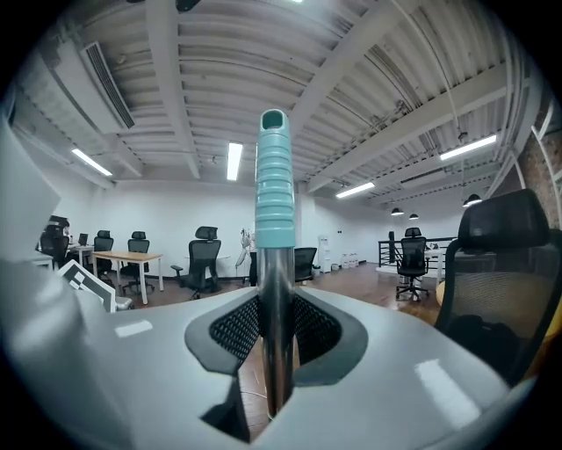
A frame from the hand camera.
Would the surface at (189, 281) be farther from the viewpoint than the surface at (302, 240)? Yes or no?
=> no
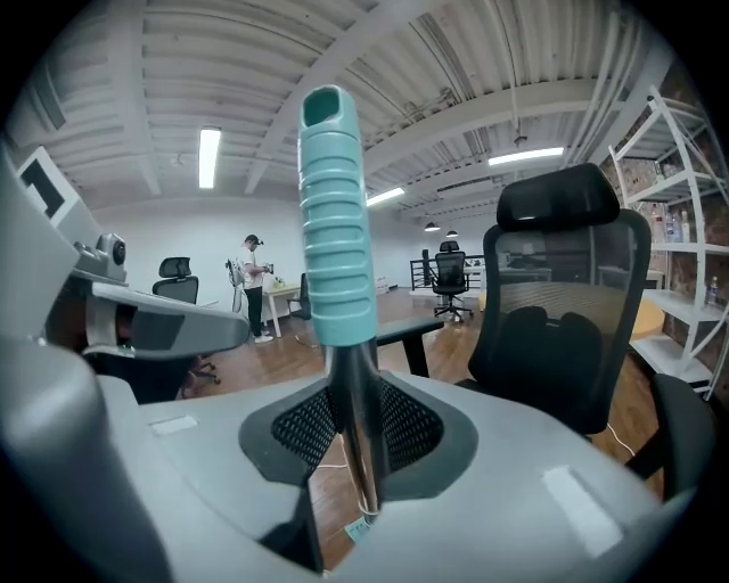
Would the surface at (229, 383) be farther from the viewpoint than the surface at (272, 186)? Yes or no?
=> no
